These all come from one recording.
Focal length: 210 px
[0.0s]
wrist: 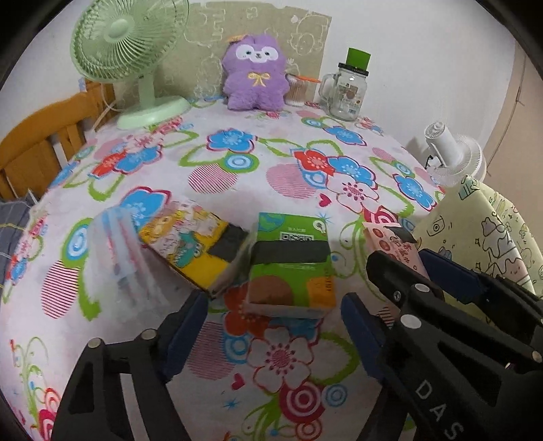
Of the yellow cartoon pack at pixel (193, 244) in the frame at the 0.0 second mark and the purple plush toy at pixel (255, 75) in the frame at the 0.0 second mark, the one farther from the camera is the purple plush toy.
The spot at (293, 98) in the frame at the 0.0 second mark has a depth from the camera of 0.422m.
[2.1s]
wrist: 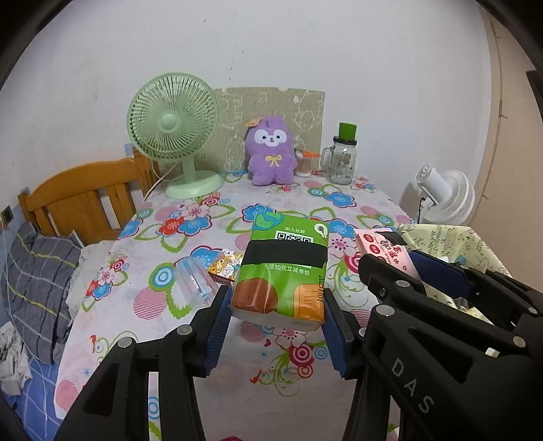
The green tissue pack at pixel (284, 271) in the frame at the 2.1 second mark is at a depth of 0.113m.
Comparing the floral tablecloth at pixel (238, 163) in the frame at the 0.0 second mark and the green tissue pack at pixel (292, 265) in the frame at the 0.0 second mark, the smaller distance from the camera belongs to the green tissue pack.
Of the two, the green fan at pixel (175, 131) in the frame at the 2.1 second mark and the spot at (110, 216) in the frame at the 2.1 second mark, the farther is the spot at (110, 216) in the frame at the 2.1 second mark.
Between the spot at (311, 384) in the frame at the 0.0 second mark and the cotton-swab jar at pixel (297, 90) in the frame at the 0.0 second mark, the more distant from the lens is the cotton-swab jar at pixel (297, 90) in the frame at the 0.0 second mark.
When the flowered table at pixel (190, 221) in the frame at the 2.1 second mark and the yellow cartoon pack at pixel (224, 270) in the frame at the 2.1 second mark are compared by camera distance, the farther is the flowered table.
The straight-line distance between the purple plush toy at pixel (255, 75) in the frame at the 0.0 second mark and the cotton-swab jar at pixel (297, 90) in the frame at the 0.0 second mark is 0.124m.
